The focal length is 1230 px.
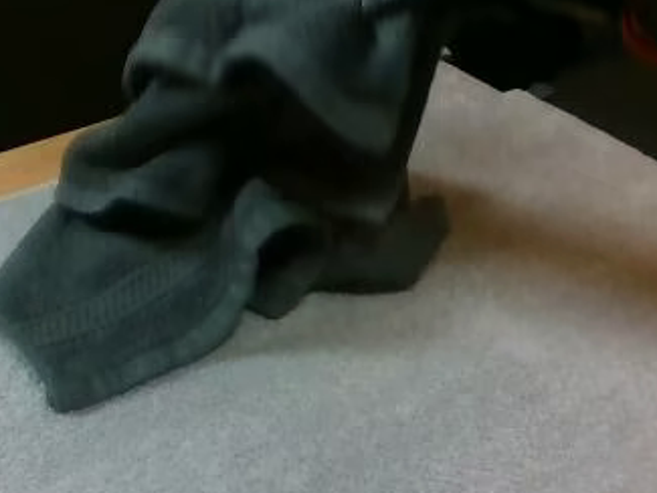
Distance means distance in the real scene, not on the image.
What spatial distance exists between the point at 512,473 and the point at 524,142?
0.339 metres

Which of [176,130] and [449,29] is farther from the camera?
[176,130]

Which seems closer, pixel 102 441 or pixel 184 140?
pixel 102 441

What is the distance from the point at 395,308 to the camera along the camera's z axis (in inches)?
28.15

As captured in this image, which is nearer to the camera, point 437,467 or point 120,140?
point 437,467

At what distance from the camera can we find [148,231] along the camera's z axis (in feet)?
2.366

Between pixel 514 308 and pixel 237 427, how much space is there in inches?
7.53

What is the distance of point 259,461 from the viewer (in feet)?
1.976

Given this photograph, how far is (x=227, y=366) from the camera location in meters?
0.663

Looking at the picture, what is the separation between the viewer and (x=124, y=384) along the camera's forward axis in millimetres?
642

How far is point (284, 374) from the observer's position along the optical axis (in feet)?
2.165

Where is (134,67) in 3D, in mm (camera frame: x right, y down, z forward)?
(-109, -100, 700)

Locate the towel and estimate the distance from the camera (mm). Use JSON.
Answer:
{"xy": [235, 150], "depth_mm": 709}

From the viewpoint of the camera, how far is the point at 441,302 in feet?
2.366

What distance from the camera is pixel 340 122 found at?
624 mm

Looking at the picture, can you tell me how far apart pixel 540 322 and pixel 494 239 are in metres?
0.087

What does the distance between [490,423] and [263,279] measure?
0.156 metres

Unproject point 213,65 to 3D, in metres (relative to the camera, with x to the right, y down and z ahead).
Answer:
(-0.061, -0.096, 0.663)
